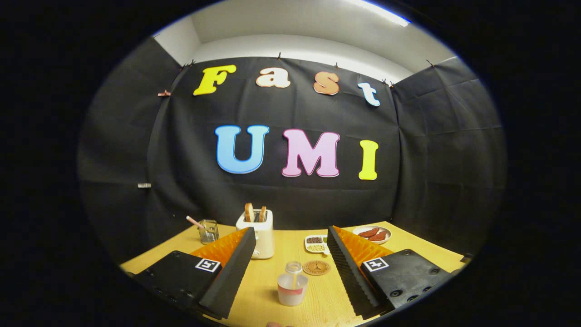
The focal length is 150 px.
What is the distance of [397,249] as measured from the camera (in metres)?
0.42

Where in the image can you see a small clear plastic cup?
[292,289]

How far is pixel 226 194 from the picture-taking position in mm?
710

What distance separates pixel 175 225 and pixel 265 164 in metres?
0.73

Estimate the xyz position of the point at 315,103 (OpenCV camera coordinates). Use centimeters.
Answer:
(12.8, -47.7, 84.6)

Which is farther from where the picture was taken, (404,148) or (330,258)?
(404,148)

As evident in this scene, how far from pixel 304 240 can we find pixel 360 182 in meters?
0.56

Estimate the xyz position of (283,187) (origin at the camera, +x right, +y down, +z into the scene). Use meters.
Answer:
(-0.061, 0.108, 0.777)

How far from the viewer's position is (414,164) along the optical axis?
876mm

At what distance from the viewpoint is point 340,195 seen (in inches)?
33.46

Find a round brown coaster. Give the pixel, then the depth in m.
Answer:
[316, 267], 0.368 m

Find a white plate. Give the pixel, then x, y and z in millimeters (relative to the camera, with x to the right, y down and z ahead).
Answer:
[372, 234], at (366, 353, 572)

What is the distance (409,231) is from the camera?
803 millimetres

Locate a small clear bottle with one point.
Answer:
(293, 267)

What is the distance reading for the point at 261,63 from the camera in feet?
2.56

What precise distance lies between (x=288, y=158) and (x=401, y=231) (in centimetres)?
78.1

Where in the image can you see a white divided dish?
(316, 244)

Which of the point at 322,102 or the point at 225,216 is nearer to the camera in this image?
the point at 225,216

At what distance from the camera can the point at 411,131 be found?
900 mm

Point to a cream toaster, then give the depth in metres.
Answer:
(259, 231), 0.403 metres

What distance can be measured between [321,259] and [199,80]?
1.33 metres

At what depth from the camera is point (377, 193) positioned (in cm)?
92.8

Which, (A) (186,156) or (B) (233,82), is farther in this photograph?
(B) (233,82)
